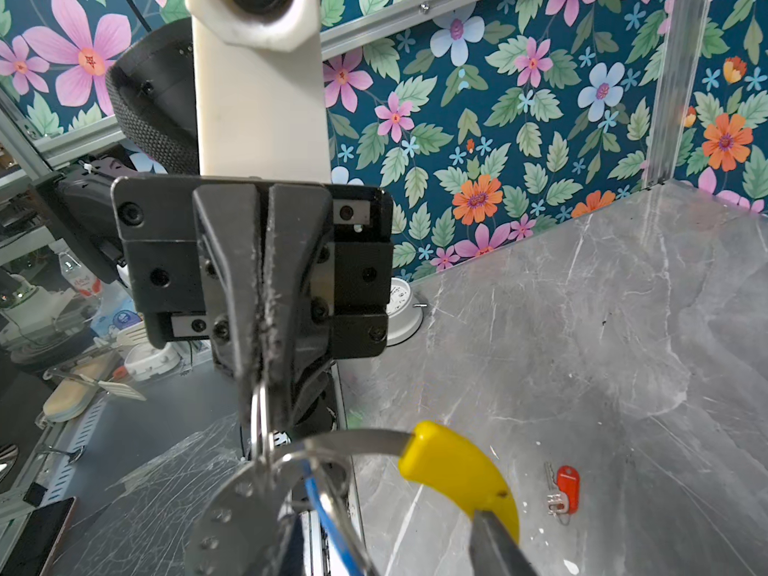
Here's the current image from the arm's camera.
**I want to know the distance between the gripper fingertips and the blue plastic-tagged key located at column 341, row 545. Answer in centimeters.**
about 1.9 centimeters

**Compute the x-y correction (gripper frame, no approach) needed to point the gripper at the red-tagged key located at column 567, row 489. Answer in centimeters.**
19.1 centimeters right; 23.5 centimeters down

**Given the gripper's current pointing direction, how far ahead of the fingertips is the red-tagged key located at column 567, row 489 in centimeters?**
about 20.5 centimeters

